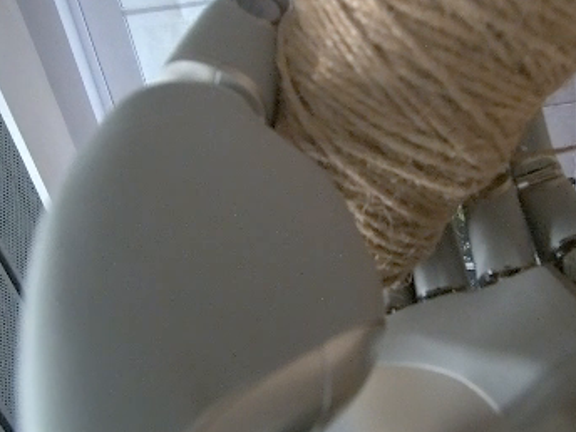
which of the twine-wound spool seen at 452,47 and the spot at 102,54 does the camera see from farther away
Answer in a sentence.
The spot at 102,54 is the more distant one.
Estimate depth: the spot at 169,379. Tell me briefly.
4.9 cm.
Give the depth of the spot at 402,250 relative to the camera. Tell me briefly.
Depth: 8.8 cm.
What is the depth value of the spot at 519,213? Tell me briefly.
Estimated at 9.4 cm.
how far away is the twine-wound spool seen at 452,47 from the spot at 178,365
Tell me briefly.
Approximately 6.3 cm.
